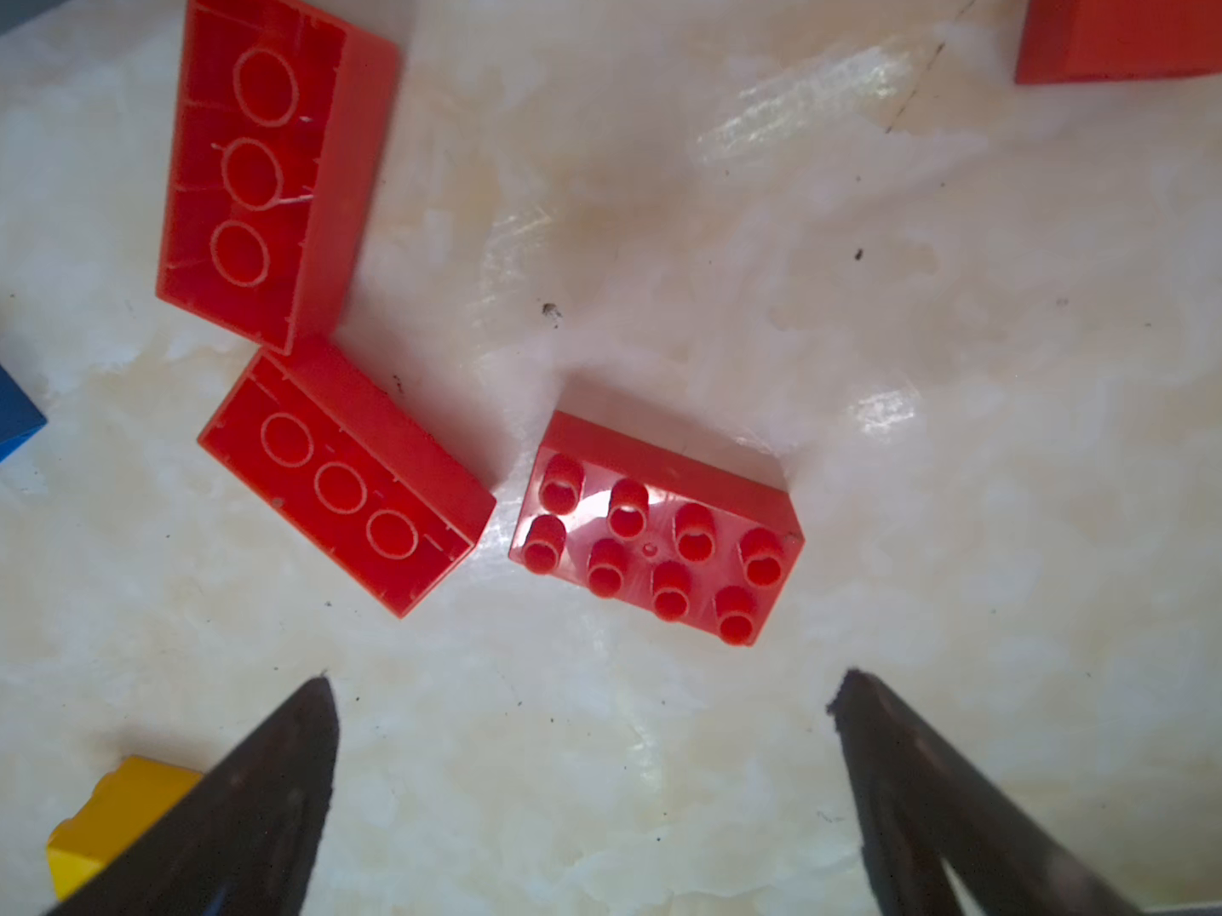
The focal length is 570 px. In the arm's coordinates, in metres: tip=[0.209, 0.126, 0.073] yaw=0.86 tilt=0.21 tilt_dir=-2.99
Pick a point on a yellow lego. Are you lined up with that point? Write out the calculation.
Yellow lego: pixel (133, 797)
Spot straight below the gripper: (609, 553)
Offset right in the image ≈ -0.167 m
Offset up in the image ≈ -0.114 m
Image right, in the arm's axes = (cos(yaw), sin(yaw)) = (cos(0.86), sin(0.86)) = (0.652, 0.758)
Image up, in the arm's axes = (-sin(yaw), cos(yaw)) = (-0.758, 0.652)
Move = offset right · image right + offset up · image up = -0.167 · (0.652, 0.758) + (-0.114) · (-0.758, 0.652) = (-0.022, -0.201) m
New position = tip + move = (0.209, 0.126) + (-0.022, -0.201) = (0.187, -0.075) m
Distance to move = √((-0.022)² + (-0.201)²) = 0.202 m
Lined up (within 0.02 m)? 0.202 ≥ 0.02, so no
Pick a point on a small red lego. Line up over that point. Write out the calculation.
Small red lego: pixel (309, 432)
Spot straight below the gripper: (609, 553)
Offset right in the image ≈ -0.070 m
Offset up in the image ≈ 0.025 m
Image right, in the arm's axes = (cos(yaw), sin(yaw)) = (cos(0.86), sin(0.86)) = (0.652, 0.758)
Image up, in the arm's axes = (-sin(yaw), cos(yaw)) = (-0.758, 0.652)
Move = offset right · image right + offset up · image up = -0.070 · (0.652, 0.758) + 0.025 · (-0.758, 0.652) = (-0.065, -0.037) m
New position = tip + move = (0.209, 0.126) + (-0.065, -0.037) = (0.144, 0.089) m
Distance to move = √((-0.065)² + (-0.037)²) = 0.075 m
Lined up already (within 0.02 m)? 0.075 ≥ 0.02, so no
